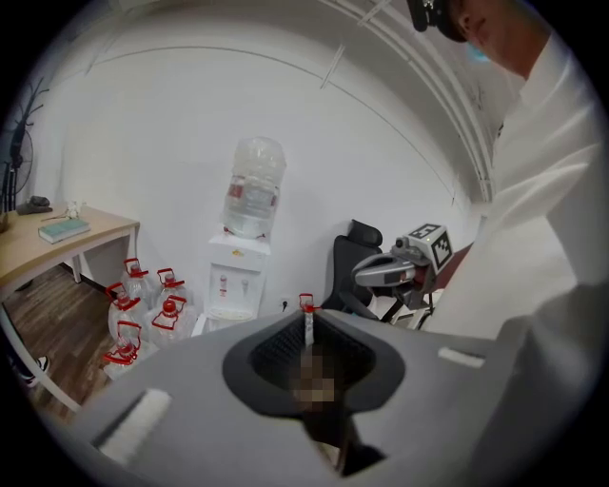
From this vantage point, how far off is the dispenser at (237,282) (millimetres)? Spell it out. six hundred seventy-four millimetres
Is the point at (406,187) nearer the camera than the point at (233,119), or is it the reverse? the point at (233,119)
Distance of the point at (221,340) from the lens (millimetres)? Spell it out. sixty millimetres
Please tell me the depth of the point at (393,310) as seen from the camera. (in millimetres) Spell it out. nine hundred sixty-three millimetres
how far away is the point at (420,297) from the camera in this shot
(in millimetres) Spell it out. two hundred twenty-seven millimetres
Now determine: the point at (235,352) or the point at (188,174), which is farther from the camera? the point at (188,174)
